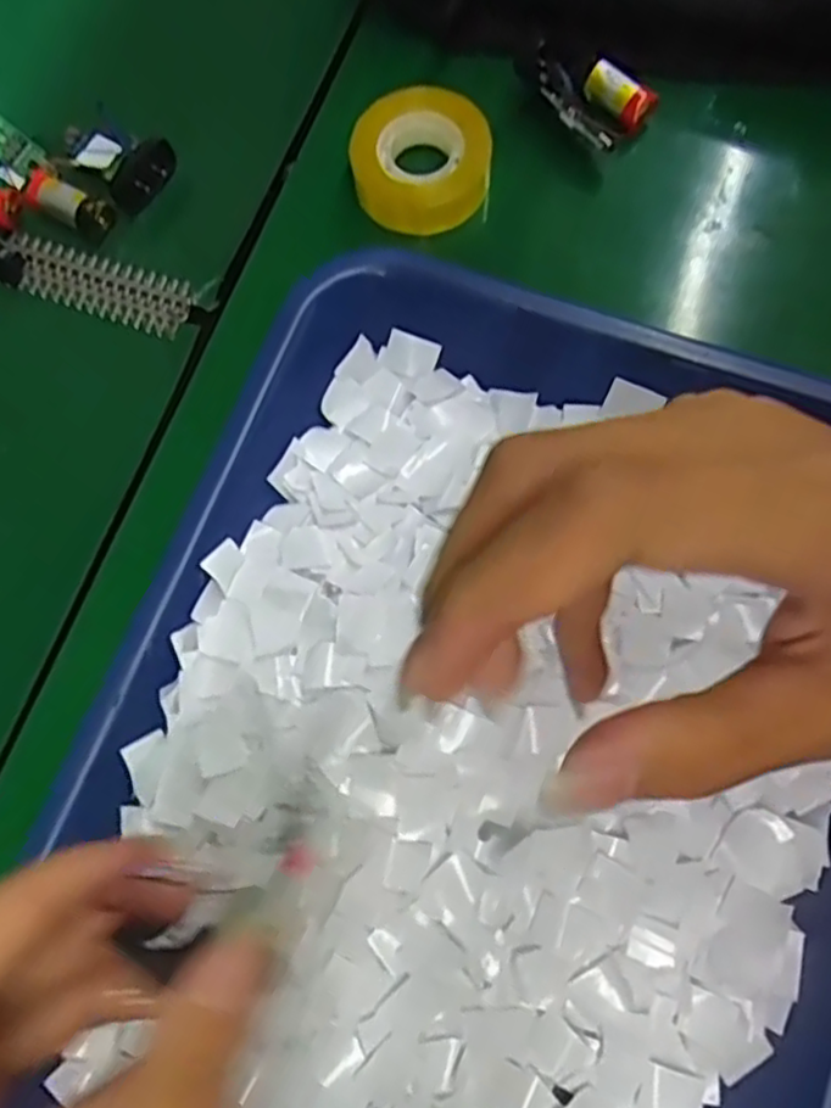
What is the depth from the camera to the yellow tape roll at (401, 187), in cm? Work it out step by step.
Edges: (419, 86), (419, 237)
Physical span across the line of sight ~ 6.3 cm
Apparent span = 237 - 86 = 151 px
Focal length ~ 790 px
Depth = focal length * physical span / apparent span = 790 * 6.3 / 151 = 33.0 cm
